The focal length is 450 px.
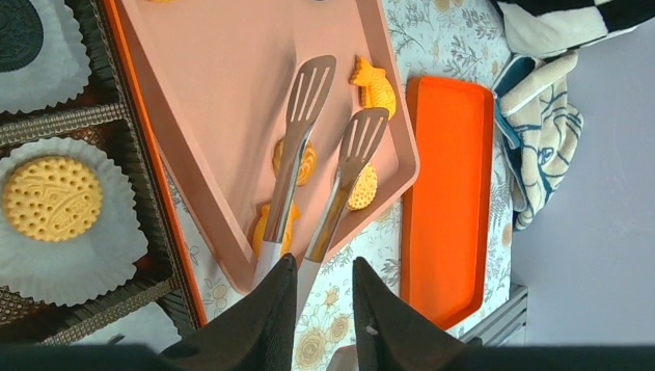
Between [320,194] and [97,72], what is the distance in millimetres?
202

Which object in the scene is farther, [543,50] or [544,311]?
[544,311]

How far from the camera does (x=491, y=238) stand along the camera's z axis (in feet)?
2.308

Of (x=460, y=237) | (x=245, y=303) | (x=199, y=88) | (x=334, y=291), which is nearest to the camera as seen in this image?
(x=245, y=303)

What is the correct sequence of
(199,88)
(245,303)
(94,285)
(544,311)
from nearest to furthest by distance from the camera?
(245,303)
(94,285)
(199,88)
(544,311)

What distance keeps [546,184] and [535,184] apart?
0.055m

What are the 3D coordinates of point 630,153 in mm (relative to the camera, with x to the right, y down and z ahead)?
(482, -51, 701)

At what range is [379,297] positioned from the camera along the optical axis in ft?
0.338

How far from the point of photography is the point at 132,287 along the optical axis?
0.258m

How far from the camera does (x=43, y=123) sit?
0.703 feet

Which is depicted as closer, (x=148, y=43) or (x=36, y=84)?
(x=36, y=84)

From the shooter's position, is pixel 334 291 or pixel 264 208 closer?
pixel 264 208

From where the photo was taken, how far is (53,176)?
0.241 metres

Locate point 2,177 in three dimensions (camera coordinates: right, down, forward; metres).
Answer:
(-0.166, -0.004, 0.228)

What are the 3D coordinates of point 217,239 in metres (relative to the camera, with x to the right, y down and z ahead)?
(-0.080, 0.039, 0.323)

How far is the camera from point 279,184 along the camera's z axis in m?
0.317

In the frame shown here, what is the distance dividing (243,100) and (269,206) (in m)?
0.081

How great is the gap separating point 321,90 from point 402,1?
19.8cm

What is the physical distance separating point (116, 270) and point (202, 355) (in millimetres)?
222

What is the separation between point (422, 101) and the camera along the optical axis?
0.523 metres

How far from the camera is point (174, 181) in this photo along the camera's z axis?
0.308 meters

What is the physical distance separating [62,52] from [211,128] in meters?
0.099

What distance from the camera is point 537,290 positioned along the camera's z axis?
0.835m
